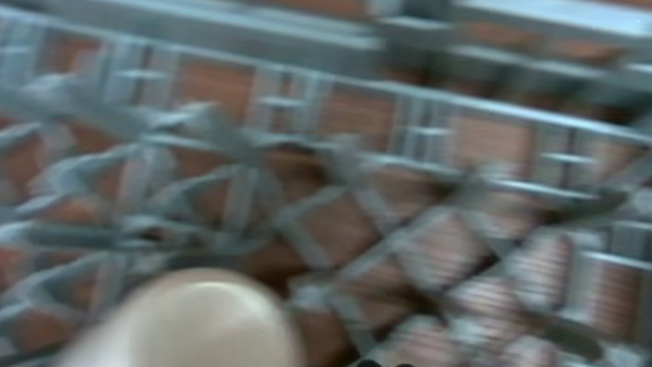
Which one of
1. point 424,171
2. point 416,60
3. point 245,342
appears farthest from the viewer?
point 424,171

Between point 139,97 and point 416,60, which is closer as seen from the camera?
point 416,60

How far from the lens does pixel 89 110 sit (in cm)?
21.7

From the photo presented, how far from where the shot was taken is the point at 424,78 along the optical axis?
0.259 m

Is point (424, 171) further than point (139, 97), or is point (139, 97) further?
point (139, 97)

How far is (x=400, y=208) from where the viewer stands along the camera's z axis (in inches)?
10.29

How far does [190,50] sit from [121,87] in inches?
1.54

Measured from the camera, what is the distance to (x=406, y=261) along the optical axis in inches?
9.91

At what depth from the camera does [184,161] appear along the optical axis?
272 millimetres

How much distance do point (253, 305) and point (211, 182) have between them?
0.093m

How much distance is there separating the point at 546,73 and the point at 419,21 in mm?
59

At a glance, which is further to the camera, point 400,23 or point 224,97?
point 224,97

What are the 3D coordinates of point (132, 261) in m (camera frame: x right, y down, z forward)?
(-0.092, 0.038, 0.264)

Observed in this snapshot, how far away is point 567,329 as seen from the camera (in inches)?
9.06

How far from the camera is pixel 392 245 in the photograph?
10.02 inches

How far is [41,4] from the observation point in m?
0.263

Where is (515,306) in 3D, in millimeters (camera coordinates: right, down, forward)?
(93, 60, 245)

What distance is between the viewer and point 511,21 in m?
0.175

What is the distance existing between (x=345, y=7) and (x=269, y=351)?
0.134m

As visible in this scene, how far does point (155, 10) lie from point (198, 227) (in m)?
0.099

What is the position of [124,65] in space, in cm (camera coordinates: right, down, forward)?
(-10.0, -5.9, 27.8)

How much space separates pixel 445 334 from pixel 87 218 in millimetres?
186

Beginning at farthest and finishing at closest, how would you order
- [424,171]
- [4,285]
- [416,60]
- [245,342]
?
[4,285] → [424,171] → [416,60] → [245,342]
